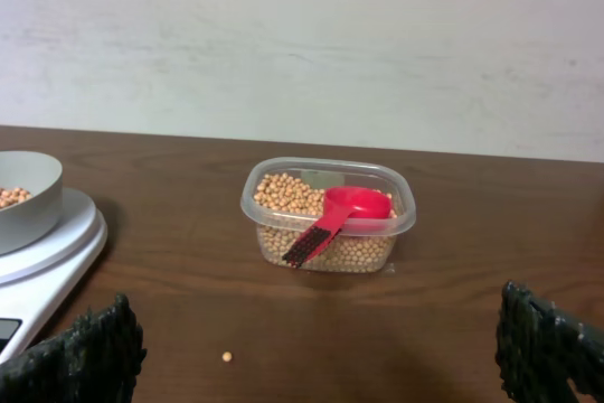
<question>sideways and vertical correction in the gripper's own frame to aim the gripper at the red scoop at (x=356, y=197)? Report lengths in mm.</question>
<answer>43 mm right; 73 mm down.</answer>
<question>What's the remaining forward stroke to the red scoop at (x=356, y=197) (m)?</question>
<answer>About 0.250 m.</answer>
